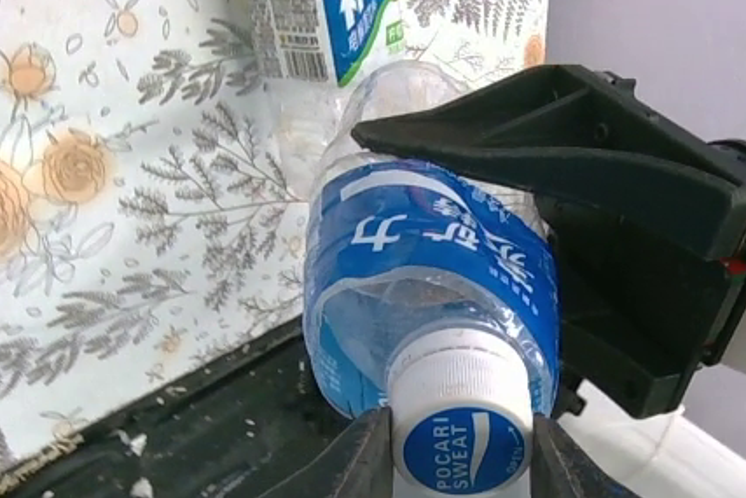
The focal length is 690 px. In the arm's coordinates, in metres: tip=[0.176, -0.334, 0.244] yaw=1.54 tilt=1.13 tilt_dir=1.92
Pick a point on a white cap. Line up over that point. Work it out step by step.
White cap: at (460, 401)
Going straight down, the gripper lands at: (462, 429)
Error right in the picture ≈ -0.009 m
Error up in the picture ≈ 0.015 m
Picture right, in the arm's axes = (cos(yaw), sin(yaw)) = (cos(1.54), sin(1.54)) = (0.031, 1.000)
Picture up, in the arm's axes = (-sin(yaw), cos(yaw)) = (-1.000, 0.031)
Move = error right · picture right + error up · picture up = -0.009 · (0.031, 1.000) + 0.015 · (-1.000, 0.031) = (-0.015, -0.009) m
New position = tip + move = (0.176, -0.334) + (-0.015, -0.009) = (0.161, -0.343) m
Distance to move = √((-0.015)² + (-0.009)²) = 0.017 m
Lined up before moving (within 0.02 m)? 0.017 < 0.02, so yes
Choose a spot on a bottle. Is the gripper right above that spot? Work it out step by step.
Bottle: at (430, 283)
Going straight down, the gripper lands at: (462, 429)
Error right in the picture ≈ 0.018 m, after correcting for the viewing angle (in raw pixels, the point is left of the landing spot)
Error up in the picture ≈ 0.023 m
Picture right, in the arm's axes = (cos(yaw), sin(yaw)) = (cos(1.54), sin(1.54)) = (0.031, 1.000)
Picture up, in the arm's axes = (-sin(yaw), cos(yaw)) = (-1.000, 0.031)
Move = error right · picture right + error up · picture up = 0.018 · (0.031, 1.000) + 0.023 · (-1.000, 0.031) = (-0.022, 0.019) m
New position = tip + move = (0.176, -0.334) + (-0.022, 0.019) = (0.154, -0.315) m
Distance to move = √((-0.022)² + 0.019²) = 0.029 m
Lined up (within 0.02 m)? 0.029 ≥ 0.02, so no
